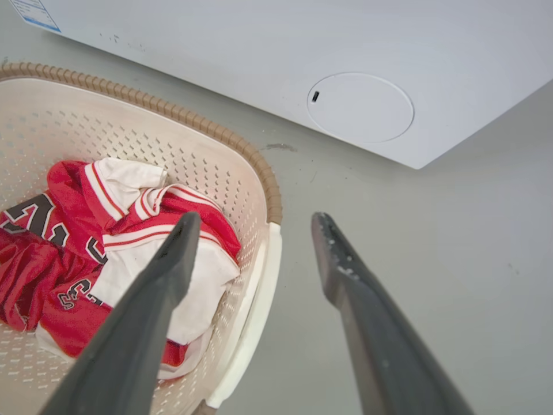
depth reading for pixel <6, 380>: 8 in
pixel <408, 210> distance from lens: 15 in
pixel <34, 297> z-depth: 11 in
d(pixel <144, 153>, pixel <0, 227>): 7 in
